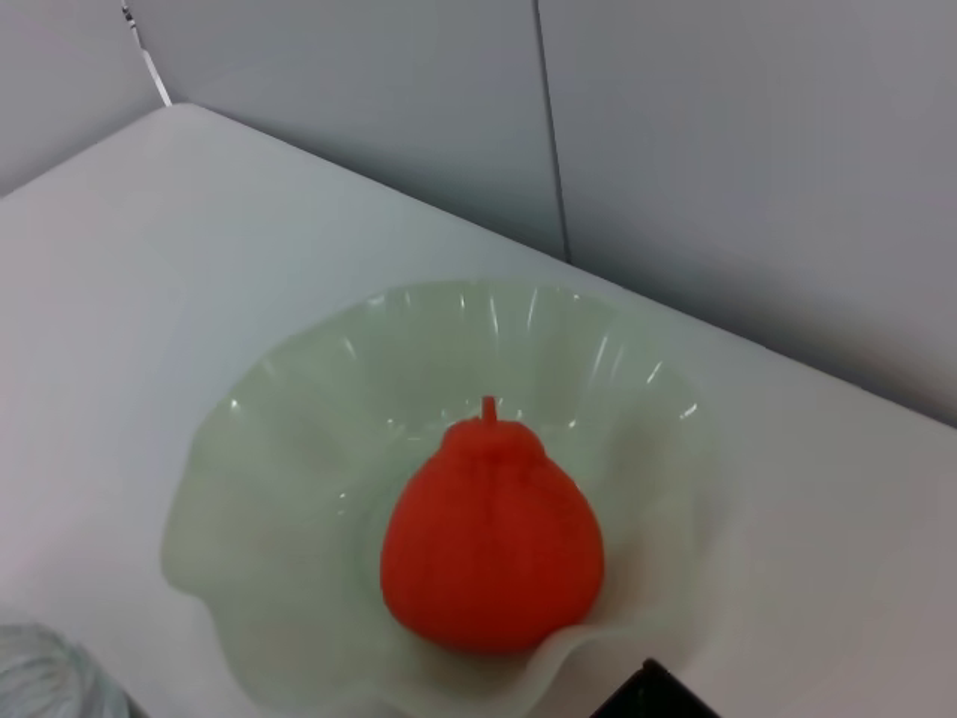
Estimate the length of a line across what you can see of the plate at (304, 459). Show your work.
Actual size ≈ 21.0 cm
Opposite edges: (177, 493), (692, 504)
Size in pixels = √((692 − 177)² + (504 − 493)²) = 515 px
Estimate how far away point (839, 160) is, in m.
0.387
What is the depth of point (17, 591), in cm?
42.0
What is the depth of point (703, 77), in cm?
40.6
